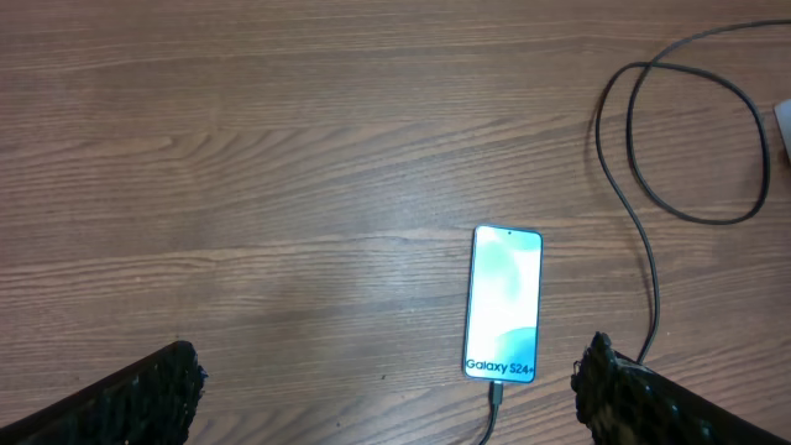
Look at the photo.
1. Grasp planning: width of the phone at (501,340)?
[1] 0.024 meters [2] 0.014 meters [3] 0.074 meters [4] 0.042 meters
[3] 0.074 meters
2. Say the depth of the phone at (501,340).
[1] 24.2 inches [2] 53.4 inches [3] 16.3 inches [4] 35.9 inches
[3] 16.3 inches
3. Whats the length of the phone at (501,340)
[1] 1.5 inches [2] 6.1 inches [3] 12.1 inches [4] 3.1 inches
[2] 6.1 inches
